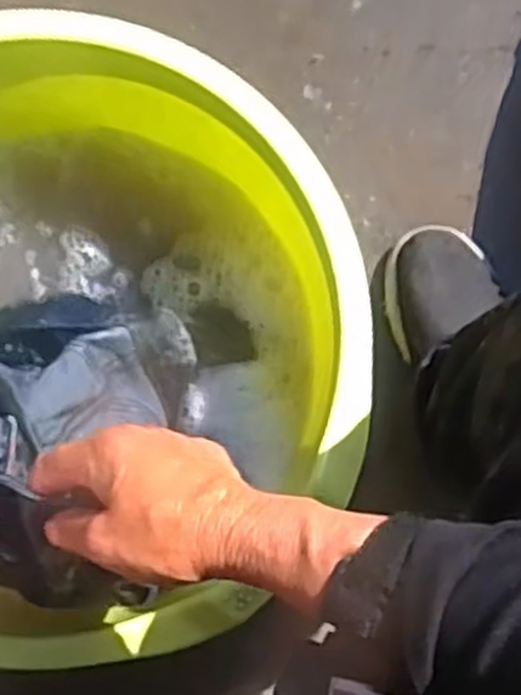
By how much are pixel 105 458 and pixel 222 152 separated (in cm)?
32.0

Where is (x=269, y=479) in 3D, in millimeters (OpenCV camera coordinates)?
(7, 100, 660)

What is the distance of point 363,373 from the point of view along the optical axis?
55.7 centimetres

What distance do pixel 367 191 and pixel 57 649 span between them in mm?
454

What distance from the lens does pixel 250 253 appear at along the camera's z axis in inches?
27.05

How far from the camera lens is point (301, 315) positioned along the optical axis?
670 mm

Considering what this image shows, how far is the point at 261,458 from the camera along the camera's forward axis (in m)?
0.660

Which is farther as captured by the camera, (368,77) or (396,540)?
(368,77)

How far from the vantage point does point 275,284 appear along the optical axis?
67.6cm

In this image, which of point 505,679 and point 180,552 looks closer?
point 505,679

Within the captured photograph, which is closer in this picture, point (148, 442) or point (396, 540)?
point (396, 540)

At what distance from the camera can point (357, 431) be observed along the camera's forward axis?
21.85 inches

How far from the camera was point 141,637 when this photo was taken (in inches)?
21.15

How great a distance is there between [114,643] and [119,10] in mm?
547

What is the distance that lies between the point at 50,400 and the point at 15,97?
22.7cm

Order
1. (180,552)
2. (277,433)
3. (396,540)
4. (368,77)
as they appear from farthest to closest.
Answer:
(368,77)
(277,433)
(180,552)
(396,540)

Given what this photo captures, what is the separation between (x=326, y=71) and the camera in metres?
0.798

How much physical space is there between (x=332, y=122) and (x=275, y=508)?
18.98 inches

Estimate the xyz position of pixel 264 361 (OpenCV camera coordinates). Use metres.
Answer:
(0.004, 0.012, 0.667)

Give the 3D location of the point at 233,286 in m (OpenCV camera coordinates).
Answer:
(-0.018, -0.044, 0.685)

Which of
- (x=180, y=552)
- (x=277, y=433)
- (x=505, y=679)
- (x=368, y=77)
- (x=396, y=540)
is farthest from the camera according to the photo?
(x=368, y=77)

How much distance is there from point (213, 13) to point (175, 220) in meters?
0.221

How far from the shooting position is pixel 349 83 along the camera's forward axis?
79.4 centimetres
